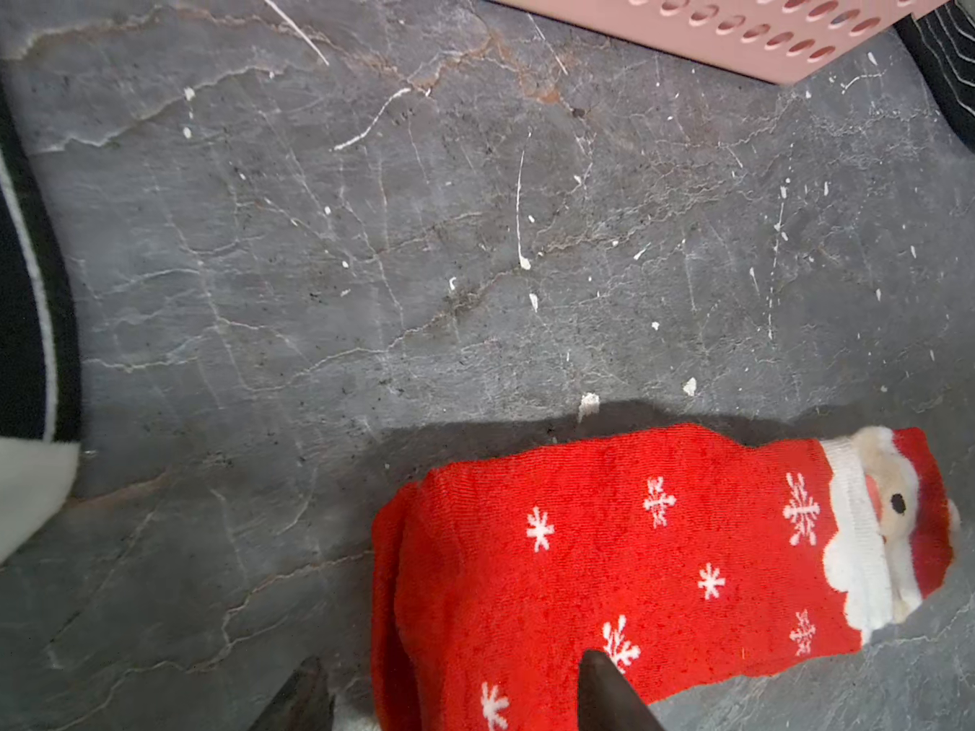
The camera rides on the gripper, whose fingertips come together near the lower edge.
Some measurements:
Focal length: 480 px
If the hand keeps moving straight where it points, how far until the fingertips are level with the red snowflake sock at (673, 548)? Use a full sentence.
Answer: The approach depth from the fingertips to the red snowflake sock at (673, 548) is about 53 millimeters.
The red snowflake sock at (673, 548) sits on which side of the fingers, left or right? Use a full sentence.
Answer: With respect to the fingers, the red snowflake sock at (673, 548) is located on the right.
